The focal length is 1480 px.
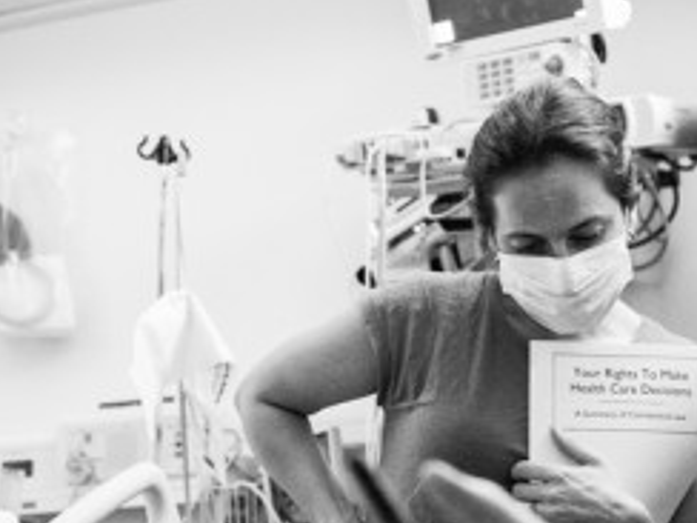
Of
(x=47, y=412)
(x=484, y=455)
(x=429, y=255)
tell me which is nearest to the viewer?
(x=484, y=455)

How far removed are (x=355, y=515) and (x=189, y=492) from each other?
3.62 ft

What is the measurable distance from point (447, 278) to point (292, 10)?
65.1 inches

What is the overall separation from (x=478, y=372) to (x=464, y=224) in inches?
36.9

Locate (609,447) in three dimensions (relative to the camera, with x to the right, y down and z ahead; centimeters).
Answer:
(33, 23, 185)

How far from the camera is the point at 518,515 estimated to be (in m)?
0.79

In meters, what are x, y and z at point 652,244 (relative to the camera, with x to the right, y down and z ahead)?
(0.62, -0.03, 3.00)

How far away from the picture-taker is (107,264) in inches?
140

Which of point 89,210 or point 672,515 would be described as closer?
point 672,515

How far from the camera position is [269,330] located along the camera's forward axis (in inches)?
132

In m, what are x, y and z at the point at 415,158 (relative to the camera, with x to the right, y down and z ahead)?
(0.13, -0.19, 2.79)

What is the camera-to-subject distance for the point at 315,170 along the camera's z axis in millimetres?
3396

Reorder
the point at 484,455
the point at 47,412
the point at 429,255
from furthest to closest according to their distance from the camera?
1. the point at 47,412
2. the point at 429,255
3. the point at 484,455

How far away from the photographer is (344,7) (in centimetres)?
347

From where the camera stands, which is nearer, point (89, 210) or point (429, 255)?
point (429, 255)

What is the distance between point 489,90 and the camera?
2.67m

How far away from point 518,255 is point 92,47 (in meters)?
2.06

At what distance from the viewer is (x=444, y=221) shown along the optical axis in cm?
282

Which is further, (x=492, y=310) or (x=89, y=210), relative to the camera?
(x=89, y=210)

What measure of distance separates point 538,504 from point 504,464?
12 centimetres

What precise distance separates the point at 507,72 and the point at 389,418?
0.94m

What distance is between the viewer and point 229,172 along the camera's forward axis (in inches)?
137

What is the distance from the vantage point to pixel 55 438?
11.1 ft
